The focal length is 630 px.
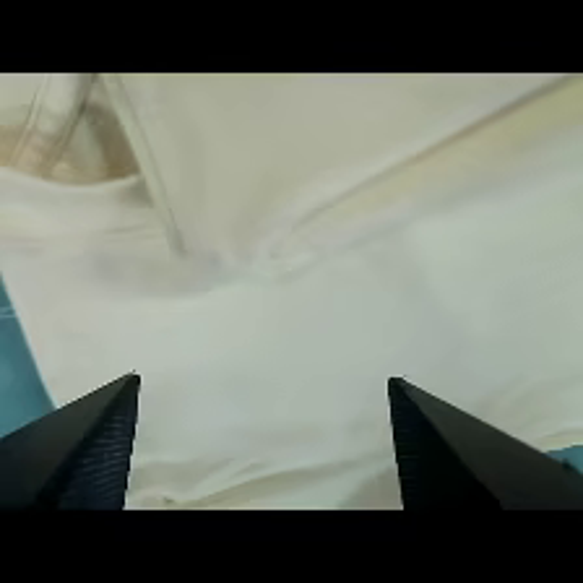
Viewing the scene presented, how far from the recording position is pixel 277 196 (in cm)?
21.3

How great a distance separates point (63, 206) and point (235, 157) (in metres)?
0.06

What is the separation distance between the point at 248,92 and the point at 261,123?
1.1 cm

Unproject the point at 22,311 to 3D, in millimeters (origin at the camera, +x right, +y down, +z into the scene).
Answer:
(-83, 3, 208)

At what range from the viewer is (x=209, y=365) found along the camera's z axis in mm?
255

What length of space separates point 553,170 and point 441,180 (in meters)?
0.05

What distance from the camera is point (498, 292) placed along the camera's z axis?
11.33 inches

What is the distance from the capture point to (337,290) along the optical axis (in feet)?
0.83

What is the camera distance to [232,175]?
0.665 ft

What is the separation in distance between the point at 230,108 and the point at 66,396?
0.13 meters

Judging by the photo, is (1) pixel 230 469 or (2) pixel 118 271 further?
(1) pixel 230 469

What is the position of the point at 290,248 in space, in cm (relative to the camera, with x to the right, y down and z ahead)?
(0.7, -2.0, 23.1)

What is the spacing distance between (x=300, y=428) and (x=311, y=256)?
102mm

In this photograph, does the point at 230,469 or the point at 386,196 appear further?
the point at 230,469

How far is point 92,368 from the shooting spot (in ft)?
0.77

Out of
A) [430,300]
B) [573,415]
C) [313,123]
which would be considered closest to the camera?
[313,123]

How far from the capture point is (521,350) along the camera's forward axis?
323 millimetres

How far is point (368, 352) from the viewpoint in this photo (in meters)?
0.28

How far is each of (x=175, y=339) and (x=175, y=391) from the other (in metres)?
0.03

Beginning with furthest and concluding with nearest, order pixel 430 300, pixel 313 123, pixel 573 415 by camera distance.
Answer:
pixel 573 415
pixel 430 300
pixel 313 123

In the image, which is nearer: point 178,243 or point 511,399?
point 178,243

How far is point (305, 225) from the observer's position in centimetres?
22.5

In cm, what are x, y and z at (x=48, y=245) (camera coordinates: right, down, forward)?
(-7.1, -1.8, 19.7)
